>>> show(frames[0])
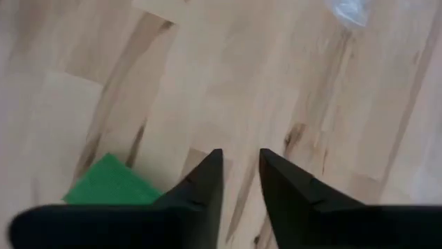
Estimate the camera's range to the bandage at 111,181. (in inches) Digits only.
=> 6.6
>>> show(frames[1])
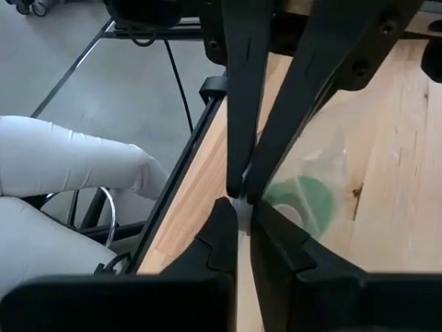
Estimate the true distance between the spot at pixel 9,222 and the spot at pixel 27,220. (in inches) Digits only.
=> 1.3
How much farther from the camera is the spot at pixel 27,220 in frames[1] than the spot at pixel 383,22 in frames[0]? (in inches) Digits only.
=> 13.5
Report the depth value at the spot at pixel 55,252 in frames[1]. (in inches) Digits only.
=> 23.2
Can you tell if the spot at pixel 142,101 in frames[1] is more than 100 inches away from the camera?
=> no
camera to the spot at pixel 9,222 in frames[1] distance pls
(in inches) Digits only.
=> 22.3
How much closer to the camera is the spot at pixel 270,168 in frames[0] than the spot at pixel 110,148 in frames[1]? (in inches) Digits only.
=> 25.4
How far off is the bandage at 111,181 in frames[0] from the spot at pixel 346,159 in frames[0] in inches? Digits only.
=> 9.2
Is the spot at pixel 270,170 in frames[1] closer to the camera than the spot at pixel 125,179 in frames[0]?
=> yes
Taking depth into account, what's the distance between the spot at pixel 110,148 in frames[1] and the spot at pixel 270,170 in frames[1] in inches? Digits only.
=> 27.8
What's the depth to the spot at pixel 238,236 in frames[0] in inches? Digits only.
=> 8.9
